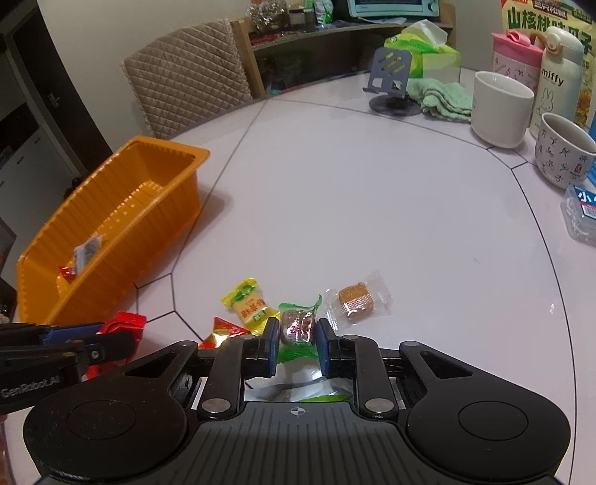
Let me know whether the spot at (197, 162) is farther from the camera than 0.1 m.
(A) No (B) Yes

(B) Yes

